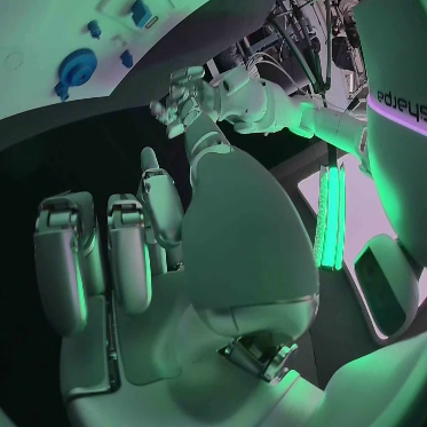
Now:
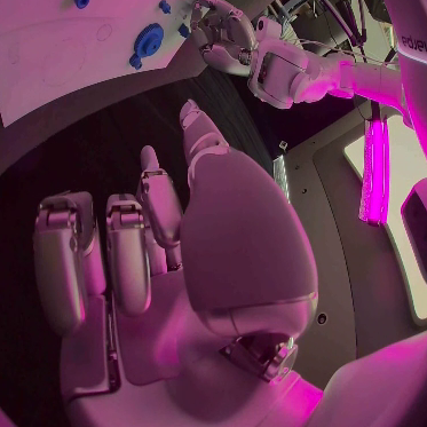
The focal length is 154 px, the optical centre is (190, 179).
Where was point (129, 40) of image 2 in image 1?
[52, 67]
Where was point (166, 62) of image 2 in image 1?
[109, 90]
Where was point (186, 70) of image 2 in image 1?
[137, 98]
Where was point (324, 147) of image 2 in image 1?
[278, 182]
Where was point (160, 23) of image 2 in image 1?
[92, 48]
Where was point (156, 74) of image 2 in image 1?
[97, 102]
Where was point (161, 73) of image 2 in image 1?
[105, 101]
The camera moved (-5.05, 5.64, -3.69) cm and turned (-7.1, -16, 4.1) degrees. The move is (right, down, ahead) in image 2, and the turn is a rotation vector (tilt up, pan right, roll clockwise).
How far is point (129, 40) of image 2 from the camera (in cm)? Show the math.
Same point in image 1: (52, 67)
Lens distortion: too large to triangulate
Depth ≈ 20.3 cm
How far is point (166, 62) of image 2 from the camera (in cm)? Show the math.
Same point in image 1: (109, 90)
Lens distortion: too large to triangulate
Depth ≈ 37.6 cm
